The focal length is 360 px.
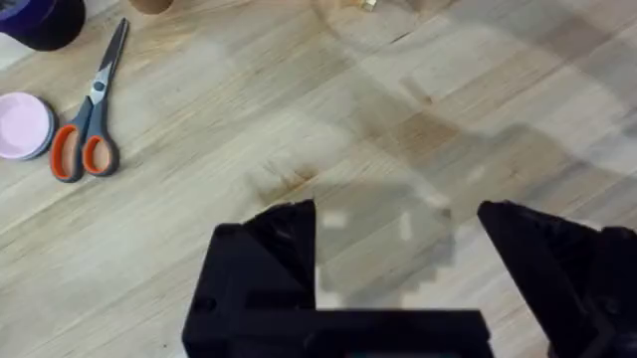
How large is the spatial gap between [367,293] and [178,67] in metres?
0.354

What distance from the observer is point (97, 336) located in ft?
1.364

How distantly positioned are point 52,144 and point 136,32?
0.169 metres

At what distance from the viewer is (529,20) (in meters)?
0.440

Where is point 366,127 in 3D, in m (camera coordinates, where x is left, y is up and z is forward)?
(-0.061, 0.065, 0.432)

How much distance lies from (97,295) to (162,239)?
3.90 inches

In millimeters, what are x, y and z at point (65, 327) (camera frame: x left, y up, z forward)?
(289, -167, 418)

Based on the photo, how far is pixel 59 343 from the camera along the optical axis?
41.6cm

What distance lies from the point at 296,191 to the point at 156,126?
7.35 inches

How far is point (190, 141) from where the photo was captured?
0.436m

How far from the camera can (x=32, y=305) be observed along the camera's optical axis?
0.421 m

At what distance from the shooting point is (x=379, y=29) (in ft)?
1.456

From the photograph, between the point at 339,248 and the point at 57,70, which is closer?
the point at 339,248

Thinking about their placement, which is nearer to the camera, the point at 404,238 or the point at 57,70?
the point at 404,238

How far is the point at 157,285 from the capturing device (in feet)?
1.377

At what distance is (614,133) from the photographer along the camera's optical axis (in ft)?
1.392

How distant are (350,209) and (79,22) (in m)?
0.405

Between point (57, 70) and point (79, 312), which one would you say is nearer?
point (79, 312)

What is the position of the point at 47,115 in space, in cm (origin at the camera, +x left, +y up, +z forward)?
(31.7, 7.9, 42.8)

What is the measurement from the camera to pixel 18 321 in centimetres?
41.9

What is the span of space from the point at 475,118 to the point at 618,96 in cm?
17.1
